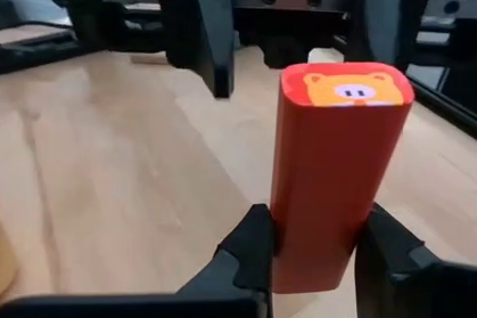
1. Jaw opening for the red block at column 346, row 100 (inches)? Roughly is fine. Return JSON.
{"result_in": 1}
